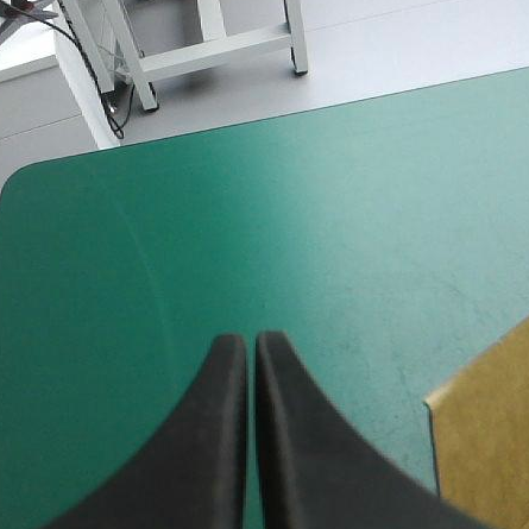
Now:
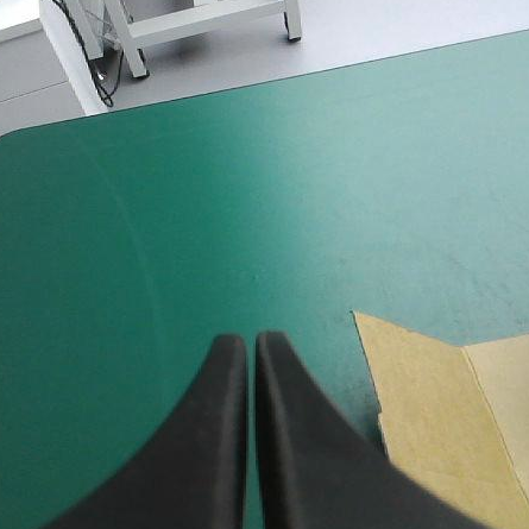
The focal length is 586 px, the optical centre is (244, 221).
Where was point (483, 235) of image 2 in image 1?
[484, 265]
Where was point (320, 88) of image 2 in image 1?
[326, 123]
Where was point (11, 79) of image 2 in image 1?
[26, 112]
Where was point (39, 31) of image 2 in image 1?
[55, 66]
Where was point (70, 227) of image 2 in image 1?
[86, 256]
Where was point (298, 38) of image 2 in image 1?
[305, 72]
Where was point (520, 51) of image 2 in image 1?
[518, 88]
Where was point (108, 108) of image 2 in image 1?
[120, 141]
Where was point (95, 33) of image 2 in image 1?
[107, 68]
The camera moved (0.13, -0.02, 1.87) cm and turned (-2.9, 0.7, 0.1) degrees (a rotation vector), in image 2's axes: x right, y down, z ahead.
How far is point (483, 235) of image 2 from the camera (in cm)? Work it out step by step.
Match in image 1: (484, 265)
Lens distortion: small
Without the rotation = (484, 265) rotated by (2.9, -0.7, -0.1) degrees = (475, 235)
Parallax in x = 475 - 483 = -8 px, too small to triangulate
Depth ≈ 42.7 cm
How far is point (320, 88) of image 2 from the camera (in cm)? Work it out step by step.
Match in image 1: (326, 123)
Lens distortion: small
Without the rotation = (326, 123) rotated by (2.9, -0.7, -0.1) degrees = (319, 92)
Parallax in y = 92 - 88 = 4 px, too small to triangulate
Depth ≈ 58.0 cm
